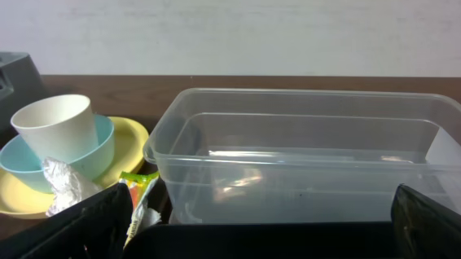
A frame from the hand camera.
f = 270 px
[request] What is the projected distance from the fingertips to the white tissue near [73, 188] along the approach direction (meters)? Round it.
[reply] 0.12 m
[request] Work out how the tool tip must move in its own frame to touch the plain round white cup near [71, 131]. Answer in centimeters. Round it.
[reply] left 21 cm, down 7 cm, forward 18 cm
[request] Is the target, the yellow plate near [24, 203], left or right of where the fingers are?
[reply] left
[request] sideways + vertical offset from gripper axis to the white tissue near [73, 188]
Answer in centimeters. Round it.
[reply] left 18 cm, down 10 cm
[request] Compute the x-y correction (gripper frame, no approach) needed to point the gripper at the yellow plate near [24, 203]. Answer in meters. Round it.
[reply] left 0.26 m, down 0.14 m
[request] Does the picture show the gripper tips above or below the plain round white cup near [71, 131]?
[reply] below
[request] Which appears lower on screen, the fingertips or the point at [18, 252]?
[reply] the point at [18, 252]
